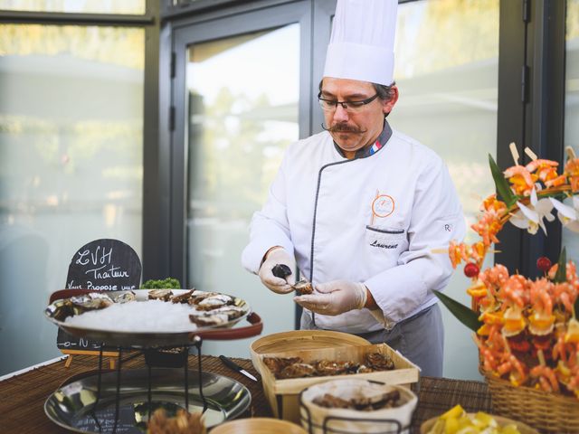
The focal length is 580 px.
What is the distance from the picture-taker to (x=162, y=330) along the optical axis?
1.17 metres

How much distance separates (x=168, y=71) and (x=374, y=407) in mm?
3047

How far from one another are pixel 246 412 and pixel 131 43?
9.89 ft

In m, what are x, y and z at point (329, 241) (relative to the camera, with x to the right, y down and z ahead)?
(0.15, 0.09, 2.11)

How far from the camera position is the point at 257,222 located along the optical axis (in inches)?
89.3

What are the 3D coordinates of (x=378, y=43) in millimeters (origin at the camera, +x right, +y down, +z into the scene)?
(323, -628, 2115)

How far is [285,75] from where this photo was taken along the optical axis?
341 cm

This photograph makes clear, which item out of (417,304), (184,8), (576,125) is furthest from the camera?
(184,8)

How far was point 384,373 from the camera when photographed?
1.24 m

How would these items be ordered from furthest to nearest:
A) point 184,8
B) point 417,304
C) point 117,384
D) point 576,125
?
point 184,8 → point 576,125 → point 417,304 → point 117,384

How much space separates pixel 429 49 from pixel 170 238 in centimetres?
195

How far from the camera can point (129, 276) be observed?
1.96 metres

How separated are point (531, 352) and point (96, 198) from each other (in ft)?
10.7

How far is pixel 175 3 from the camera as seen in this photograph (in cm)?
367

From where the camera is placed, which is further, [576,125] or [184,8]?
[184,8]

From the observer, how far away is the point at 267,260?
197 cm

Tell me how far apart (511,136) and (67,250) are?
2883 mm

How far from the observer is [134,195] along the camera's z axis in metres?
3.88

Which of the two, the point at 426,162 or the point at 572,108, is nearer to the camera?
the point at 426,162

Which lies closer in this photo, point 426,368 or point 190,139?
point 426,368

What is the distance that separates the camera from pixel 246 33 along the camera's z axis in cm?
347

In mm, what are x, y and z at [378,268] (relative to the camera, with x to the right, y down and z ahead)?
(308, 176, 2014)

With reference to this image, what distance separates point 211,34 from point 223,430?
2.90 metres
